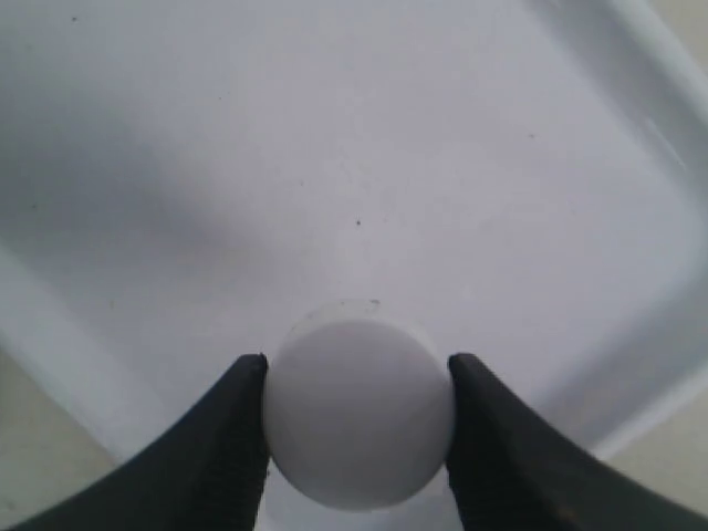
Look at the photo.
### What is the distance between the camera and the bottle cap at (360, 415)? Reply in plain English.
From the viewpoint of this photo, the bottle cap at (360, 415) is 9.6 centimetres away.

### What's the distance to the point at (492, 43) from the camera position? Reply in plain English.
The point at (492, 43) sits 15.8 centimetres from the camera.

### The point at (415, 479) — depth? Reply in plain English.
The camera is separated from the point at (415, 479) by 7.2 centimetres.

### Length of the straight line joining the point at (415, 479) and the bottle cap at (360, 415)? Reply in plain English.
The 3D distance between the point at (415, 479) and the bottle cap at (360, 415) comes to 2.5 centimetres.

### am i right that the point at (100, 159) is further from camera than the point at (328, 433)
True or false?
True.

